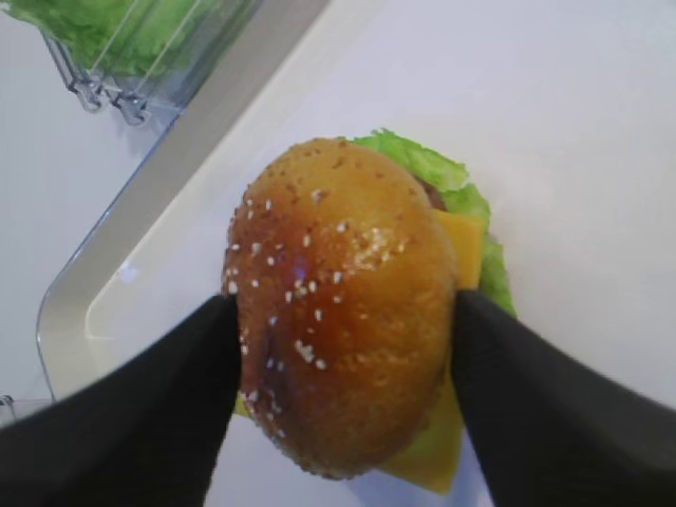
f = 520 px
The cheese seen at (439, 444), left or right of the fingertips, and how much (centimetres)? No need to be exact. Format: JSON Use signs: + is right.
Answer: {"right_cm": 3}
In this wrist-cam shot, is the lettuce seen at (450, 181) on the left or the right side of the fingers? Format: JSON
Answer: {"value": "right"}
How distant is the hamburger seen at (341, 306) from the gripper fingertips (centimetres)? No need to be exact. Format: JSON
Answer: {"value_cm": 2}
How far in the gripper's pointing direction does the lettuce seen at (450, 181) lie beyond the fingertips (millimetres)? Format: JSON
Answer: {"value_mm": 64}
